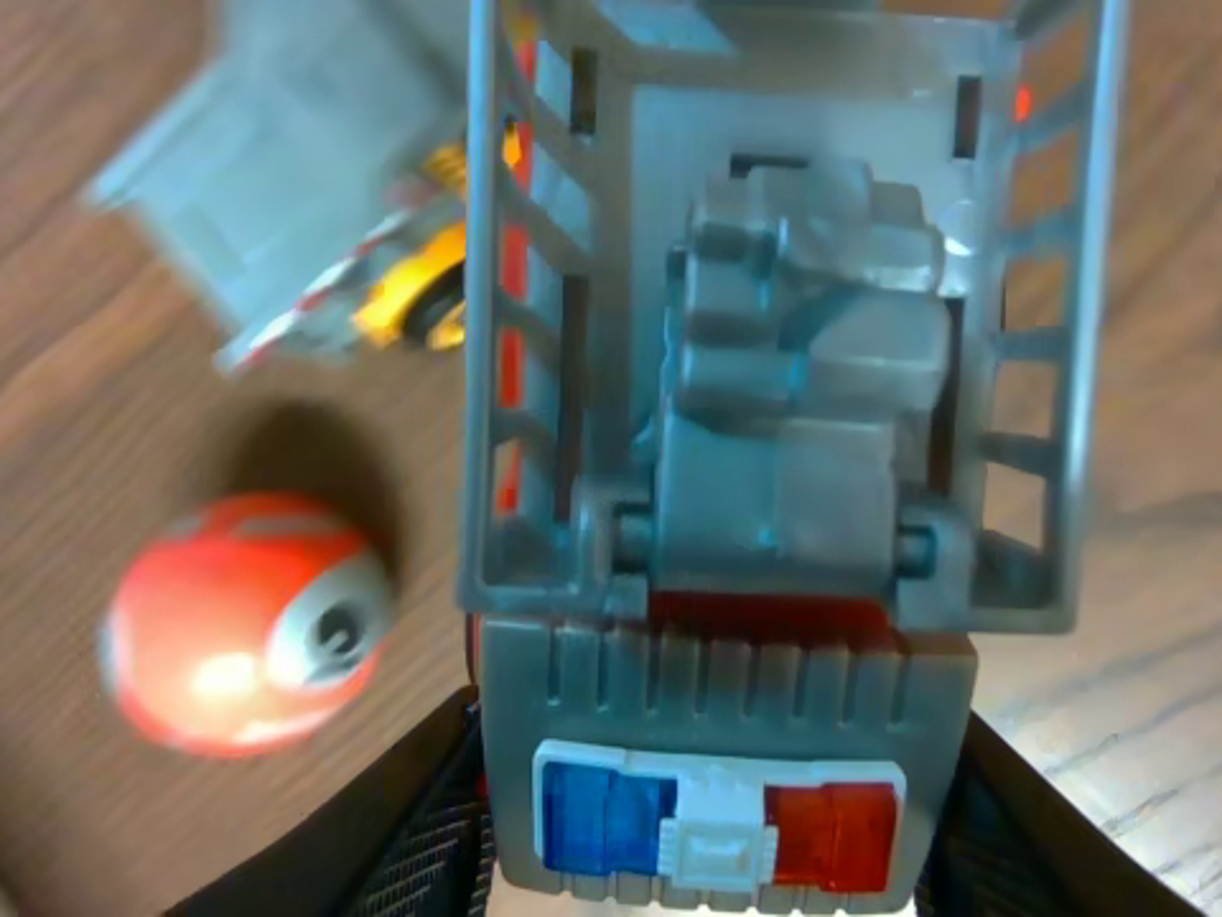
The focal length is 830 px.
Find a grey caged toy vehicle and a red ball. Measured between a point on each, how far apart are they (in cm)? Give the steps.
Grey caged toy vehicle: at (785, 332), depth ≈ 6.8 cm
Red ball: at (240, 625), depth ≈ 17.2 cm
Offset across the image ≈ 11.3 cm
Depth offset = 17.2 - 6.8 = 10.4 cm
Total distance = √(offset across the image² + depth offset²) = √(11.3² + 10.4²) = 15.4 cm
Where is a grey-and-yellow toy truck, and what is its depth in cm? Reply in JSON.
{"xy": [304, 189], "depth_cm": 15.3}
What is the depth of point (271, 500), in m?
0.19
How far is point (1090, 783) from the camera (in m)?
0.20
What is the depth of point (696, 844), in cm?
7.5
